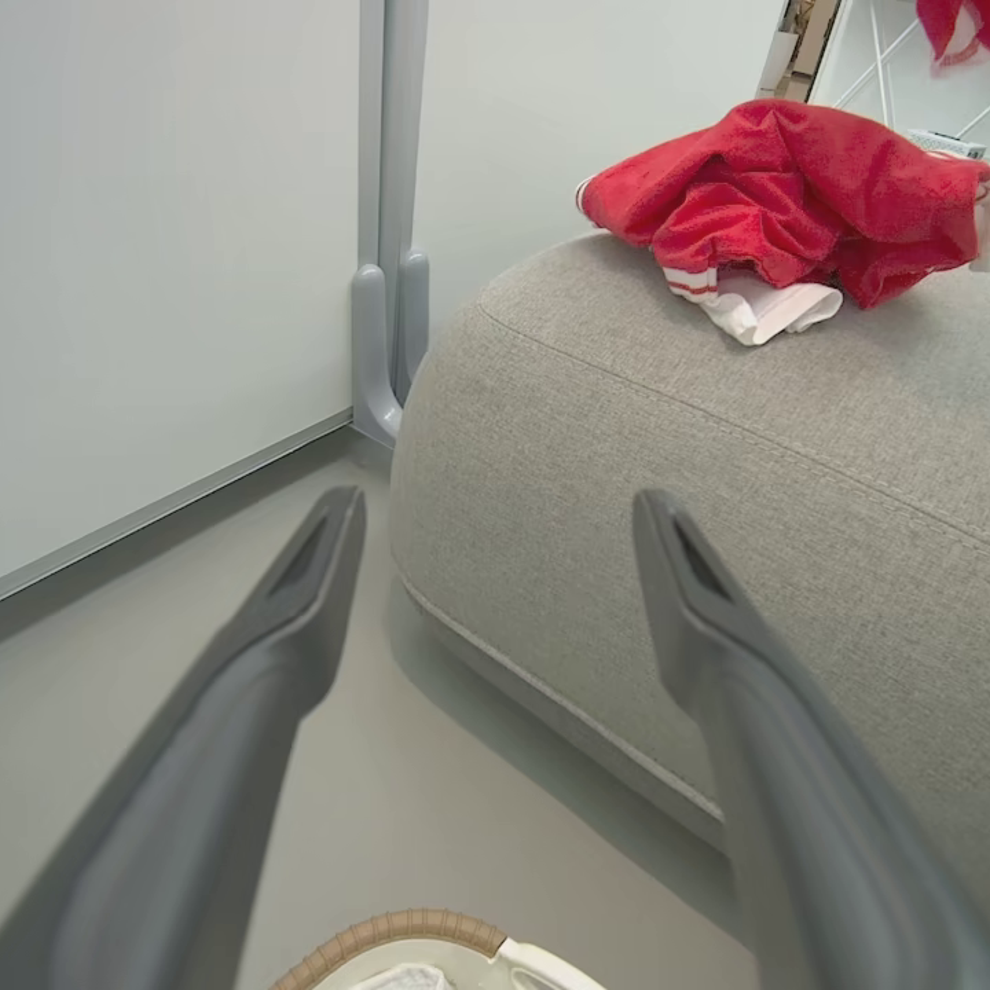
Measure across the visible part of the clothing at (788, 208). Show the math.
Actual span ≈ 9.2 cm
Edges: (786, 287), (793, 103)
Apparent span = √((793 − 786)² + (287 − 103)²) = 184 px
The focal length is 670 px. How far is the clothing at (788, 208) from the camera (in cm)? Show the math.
Distance = focal length × actual span ÷ apparent span = 670 × 9.2 ÷ 184 = 33.5 cm
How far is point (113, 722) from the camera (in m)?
0.505
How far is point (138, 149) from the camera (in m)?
0.451
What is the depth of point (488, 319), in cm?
41.2
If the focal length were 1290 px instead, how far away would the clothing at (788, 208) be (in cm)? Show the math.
Distance = focal length × actual span ÷ apparent span = 1290 × 9.2 ÷ 184 = 64.5 cm
